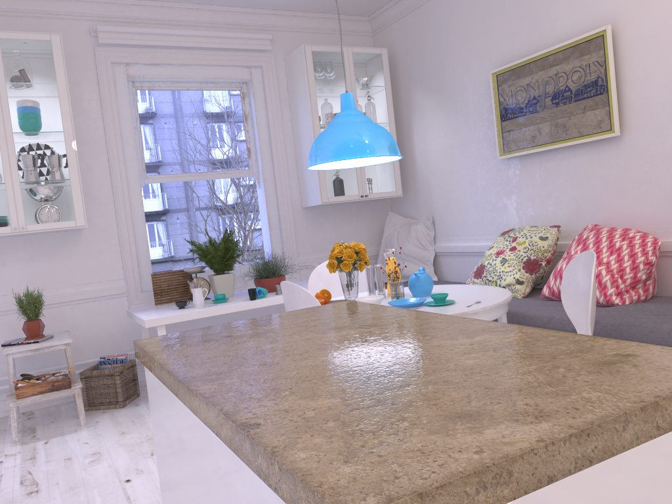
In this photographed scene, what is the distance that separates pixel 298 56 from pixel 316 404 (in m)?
4.43

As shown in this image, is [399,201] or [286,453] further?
[399,201]

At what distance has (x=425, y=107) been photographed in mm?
4954

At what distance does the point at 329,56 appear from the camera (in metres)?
4.85

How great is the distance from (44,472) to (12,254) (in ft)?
5.95

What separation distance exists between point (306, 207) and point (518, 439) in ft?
14.9

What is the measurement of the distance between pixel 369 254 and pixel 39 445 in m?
3.12

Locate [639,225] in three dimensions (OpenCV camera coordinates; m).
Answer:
(1.75, -0.15, 3.36)

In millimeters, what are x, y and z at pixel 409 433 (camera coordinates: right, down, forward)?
(86, 212, 679)

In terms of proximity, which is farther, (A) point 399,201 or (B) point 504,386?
(A) point 399,201

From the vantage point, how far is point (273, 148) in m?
5.04

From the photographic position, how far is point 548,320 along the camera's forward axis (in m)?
3.05

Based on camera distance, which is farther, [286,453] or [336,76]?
[336,76]

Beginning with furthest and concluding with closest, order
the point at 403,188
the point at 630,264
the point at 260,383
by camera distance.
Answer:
the point at 403,188, the point at 630,264, the point at 260,383

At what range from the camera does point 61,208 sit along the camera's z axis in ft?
12.8

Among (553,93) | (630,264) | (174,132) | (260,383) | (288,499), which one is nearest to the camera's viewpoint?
(288,499)

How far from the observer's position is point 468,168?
4.58 m

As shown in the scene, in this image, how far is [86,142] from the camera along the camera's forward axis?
14.2 ft

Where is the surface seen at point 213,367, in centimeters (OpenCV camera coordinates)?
(-24, 22, 112)

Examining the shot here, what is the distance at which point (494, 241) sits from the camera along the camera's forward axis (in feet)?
13.1

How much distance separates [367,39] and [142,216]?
2.66m

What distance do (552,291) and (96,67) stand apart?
3.59 m

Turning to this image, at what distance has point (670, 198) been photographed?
3184 mm
